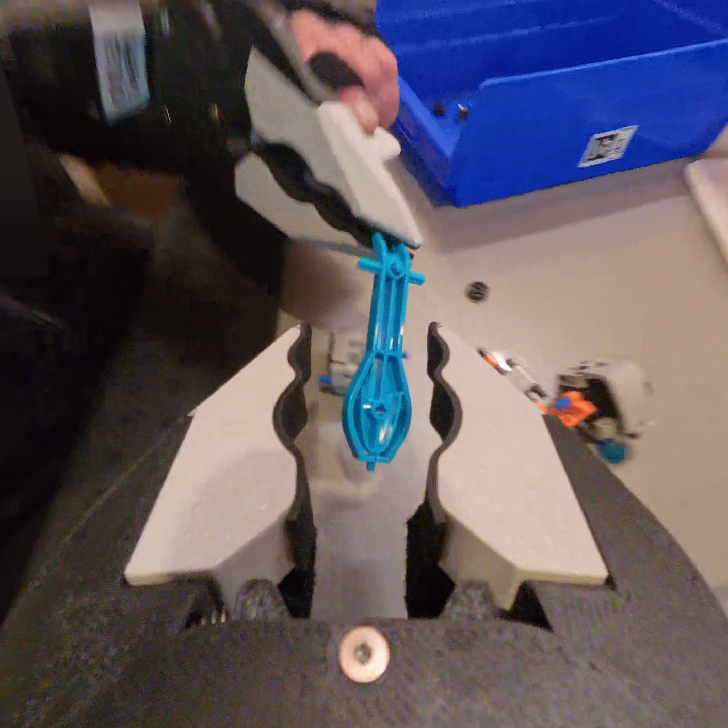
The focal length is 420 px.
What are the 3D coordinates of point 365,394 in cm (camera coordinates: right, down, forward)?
(0.1, 1.2, 15.1)

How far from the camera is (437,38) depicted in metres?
0.426

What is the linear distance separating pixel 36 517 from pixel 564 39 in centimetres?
63.2

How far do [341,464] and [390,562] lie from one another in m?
0.058

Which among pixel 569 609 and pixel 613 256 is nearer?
pixel 569 609

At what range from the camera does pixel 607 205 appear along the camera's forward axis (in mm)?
361

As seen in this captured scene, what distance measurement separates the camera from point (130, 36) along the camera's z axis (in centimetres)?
18.8

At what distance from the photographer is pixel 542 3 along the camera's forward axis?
42.6 cm

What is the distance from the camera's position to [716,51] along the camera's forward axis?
0.301m

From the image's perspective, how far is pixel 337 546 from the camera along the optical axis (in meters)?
0.213

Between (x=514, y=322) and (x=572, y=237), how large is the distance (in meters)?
0.109

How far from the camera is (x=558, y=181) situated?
37.1cm

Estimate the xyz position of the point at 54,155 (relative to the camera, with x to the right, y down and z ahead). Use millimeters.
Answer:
(-202, -136, 277)

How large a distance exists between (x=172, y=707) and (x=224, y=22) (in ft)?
0.726

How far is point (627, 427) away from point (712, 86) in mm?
313

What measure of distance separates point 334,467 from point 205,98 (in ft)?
0.640

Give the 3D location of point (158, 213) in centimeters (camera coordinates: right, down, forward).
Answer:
(-33.6, -24.5, 68.8)

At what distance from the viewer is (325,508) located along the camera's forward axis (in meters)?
0.224

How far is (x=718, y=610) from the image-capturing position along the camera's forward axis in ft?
0.187
